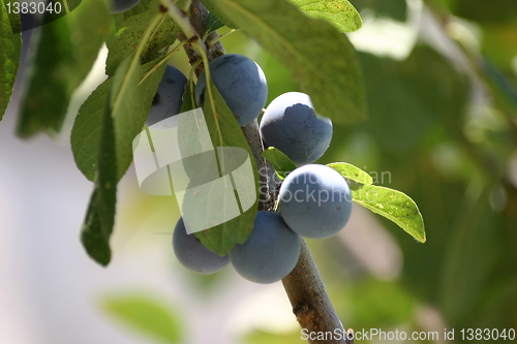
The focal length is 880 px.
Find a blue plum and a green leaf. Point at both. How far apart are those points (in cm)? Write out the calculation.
Blue plum: pixel (315, 201), depth: about 27.9 cm
Green leaf: pixel (226, 138), depth: about 28.0 cm
Difference across the image: about 3.5 cm
Depth difference = 28.0 - 27.9 = 0.1 cm
Total distance = sqrt(difference across the image^2 + depth difference^2) = sqrt(3.5^2 + 0.1^2) = 3.5 cm
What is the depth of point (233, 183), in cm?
28.4
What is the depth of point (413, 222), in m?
0.300
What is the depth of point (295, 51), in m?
0.246
